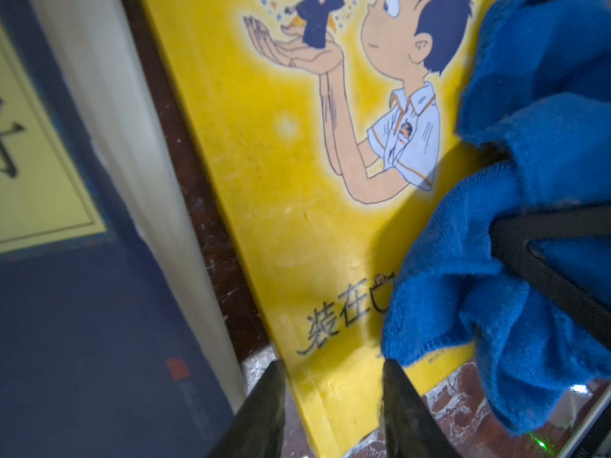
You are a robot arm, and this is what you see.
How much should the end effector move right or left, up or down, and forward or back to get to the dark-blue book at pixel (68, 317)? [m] 0.078 metres to the left, then 0.032 metres up, then 0.006 metres back
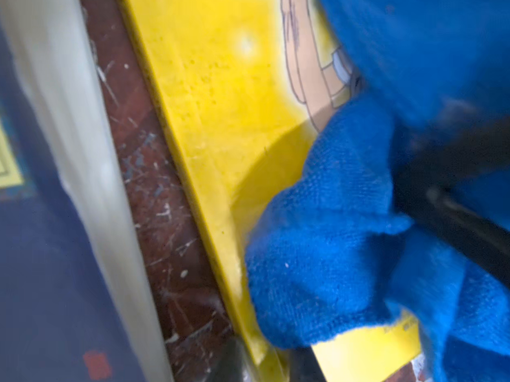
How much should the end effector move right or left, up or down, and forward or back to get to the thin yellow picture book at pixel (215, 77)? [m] 0.015 metres to the left, then 0.080 metres up, then 0.023 metres forward
